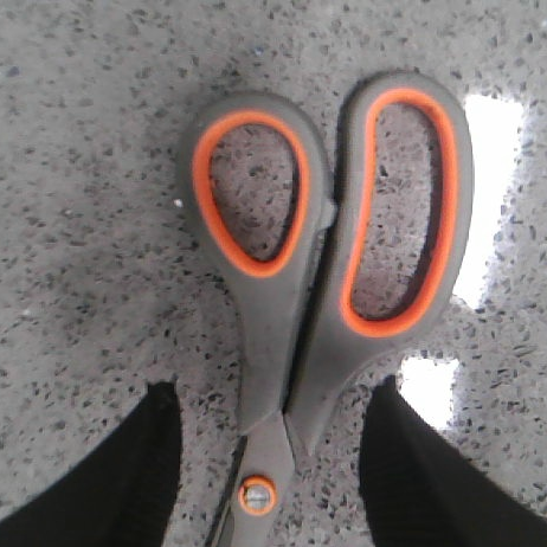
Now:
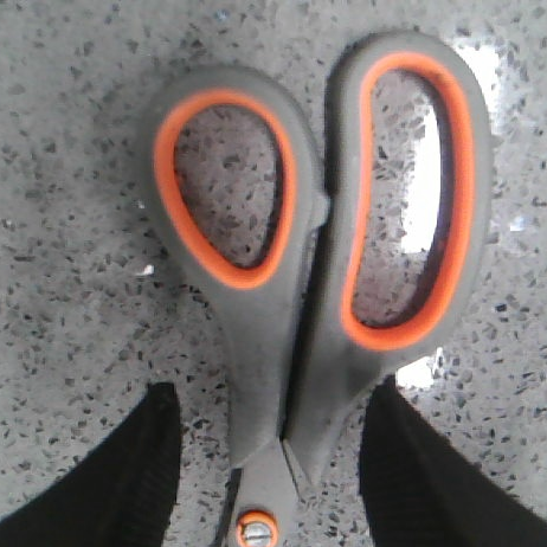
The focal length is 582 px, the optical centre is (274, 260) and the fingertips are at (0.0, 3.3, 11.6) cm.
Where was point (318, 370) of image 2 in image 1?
[318, 352]
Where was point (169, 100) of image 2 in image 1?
[209, 117]
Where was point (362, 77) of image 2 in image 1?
[369, 106]
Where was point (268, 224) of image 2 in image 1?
[283, 225]
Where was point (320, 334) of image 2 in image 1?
[321, 320]
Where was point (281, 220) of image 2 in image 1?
[294, 221]
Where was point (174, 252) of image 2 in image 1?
[202, 244]
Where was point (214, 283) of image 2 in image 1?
[235, 271]
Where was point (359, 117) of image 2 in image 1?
[364, 139]
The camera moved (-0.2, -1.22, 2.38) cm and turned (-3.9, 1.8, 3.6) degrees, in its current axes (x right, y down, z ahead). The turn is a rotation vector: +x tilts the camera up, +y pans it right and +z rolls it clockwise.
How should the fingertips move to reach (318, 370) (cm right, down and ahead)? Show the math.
Same point in image 1: (318, 352)
Lens distortion: small
With the camera's turn undone = (318, 352) rotated by (3.9, -1.8, -3.6) degrees = (304, 309)
Parallax in y = 309 − 370 = -61 px
Pixels from centre = 309 − 260 = 49 px
Depth = (focal length × move down − pixels from centre × move ahead) / parallax = (582 × (-1.22) − 49 × 2.38) / (-61) = (-710.04 − 116.62) / (-61) = -826.66 / (-61) = 13.6 cm
Right of the camera = (x − centre x) × depth / focal length = (318 − 274) × 13.6 / 582 = 1.0 cm
Down from the camera = (y − centre y) × depth / focal length = (370 − 260) × 13.6 / 582 = 2.6 cm
Offset = (right, down, depth) − fingertips = (1.0, 2.6, 13.6) − (0.0, 3.3, 11.6) = (1.0, -0.7, 2.0) cm
Between the fingers? no
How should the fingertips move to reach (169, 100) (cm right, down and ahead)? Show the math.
Same point in image 1: (209, 117)
Lens distortion: small
With the camera's turn undone = (209, 117) rotated by (3.9, -1.8, -3.6) degrees = (179, 79)
Parallax in y = 79 − 100 = -21 px
Pixels from centre = 79 − 260 = -181 px
Depth = (focal length × move down − pixels from centre × move ahead) / parallax = (582 × (-1.22) − (-181) × 2.38) / (-21) = (-710.04 − (-430.78)) / (-21) = -279.26 / (-21) = 13.3 cm
Right of the camera = (x − centre x) × depth / focal length = (169 − 274) × 13.3 / 582 = -2.4 cm
Down from the camera = (y − centre y) × depth / focal length = (100 − 260) × 13.3 / 582 = -3.7 cm
Offset = (right, down, depth) − fingertips = (-2.4, -3.7, 13.3) − (0.0, 3.3, 11.6) = (-2.4, -7.0, 1.7) cm
Between the fingers? no
